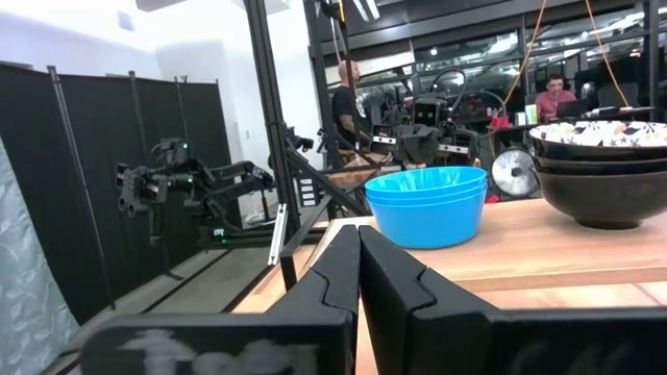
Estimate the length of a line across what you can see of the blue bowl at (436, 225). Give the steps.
Real span ≈ 9.6 cm
Opposite edges: (379, 227), (480, 216)
Span in the image = √((480 - 379)² + (227 - 216)²) = 102 px
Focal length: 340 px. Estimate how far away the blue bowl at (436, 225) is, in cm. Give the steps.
Depth = focal length · real span / span in the image = 340 · 9.6 / 102 = 32.0 cm
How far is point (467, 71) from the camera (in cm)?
413.1
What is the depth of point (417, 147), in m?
0.549
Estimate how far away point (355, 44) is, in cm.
420.4
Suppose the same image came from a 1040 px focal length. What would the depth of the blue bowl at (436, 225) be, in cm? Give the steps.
Depth = focal length · real span / span in the image = 1040 · 9.6 / 102 = 97.9 cm
